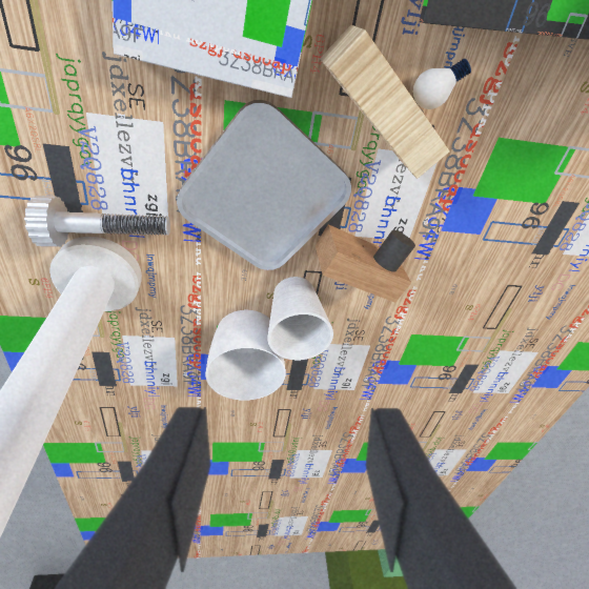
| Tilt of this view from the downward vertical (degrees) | 38 |
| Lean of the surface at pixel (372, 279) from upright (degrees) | 90 |
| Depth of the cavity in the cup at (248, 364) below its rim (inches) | 2.8 |
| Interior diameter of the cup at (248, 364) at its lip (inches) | 3.6 |
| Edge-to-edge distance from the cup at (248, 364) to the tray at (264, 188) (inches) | 2.7 |
